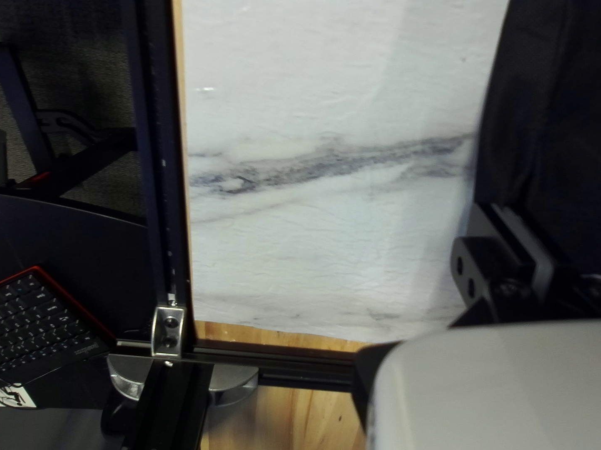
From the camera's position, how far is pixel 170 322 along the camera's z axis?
0.29 metres

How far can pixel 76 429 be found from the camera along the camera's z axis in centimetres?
72.1

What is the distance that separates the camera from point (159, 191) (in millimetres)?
246

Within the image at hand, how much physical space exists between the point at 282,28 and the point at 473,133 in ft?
0.34

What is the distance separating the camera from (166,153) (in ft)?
0.76

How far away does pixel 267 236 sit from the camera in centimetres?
25.1

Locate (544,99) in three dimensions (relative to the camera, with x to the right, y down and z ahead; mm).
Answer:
(111, -57, 196)

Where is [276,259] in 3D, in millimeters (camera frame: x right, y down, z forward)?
(-14, 21, 260)

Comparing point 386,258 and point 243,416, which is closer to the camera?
point 386,258

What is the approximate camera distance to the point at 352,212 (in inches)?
9.44

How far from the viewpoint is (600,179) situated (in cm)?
21.9

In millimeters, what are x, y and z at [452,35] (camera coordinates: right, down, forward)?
(66, -82, 188)

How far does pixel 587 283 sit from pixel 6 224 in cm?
54.9

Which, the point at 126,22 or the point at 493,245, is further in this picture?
the point at 126,22

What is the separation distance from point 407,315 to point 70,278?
0.42 metres

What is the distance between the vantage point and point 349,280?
267mm

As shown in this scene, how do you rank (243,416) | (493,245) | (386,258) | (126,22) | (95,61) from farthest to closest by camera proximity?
(95,61) → (243,416) → (386,258) → (126,22) → (493,245)

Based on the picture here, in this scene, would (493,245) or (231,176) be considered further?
(231,176)

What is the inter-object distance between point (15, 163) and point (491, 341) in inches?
59.24

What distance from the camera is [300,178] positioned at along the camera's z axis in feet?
0.75

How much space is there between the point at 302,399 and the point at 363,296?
0.12 metres

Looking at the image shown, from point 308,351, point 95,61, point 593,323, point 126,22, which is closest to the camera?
point 593,323

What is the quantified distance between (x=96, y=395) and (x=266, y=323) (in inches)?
19.93
